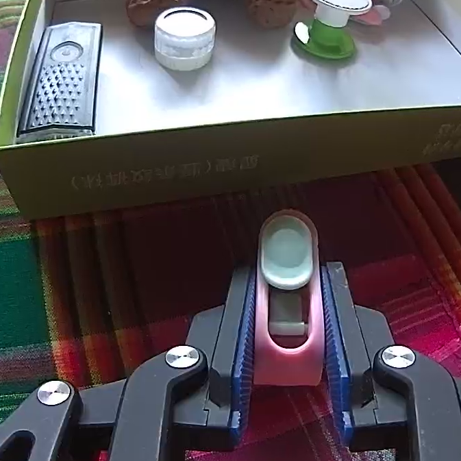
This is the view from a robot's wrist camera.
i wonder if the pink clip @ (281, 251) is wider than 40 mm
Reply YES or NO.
NO
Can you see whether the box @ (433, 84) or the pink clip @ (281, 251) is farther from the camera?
box
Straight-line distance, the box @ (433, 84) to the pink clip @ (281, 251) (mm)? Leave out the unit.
147
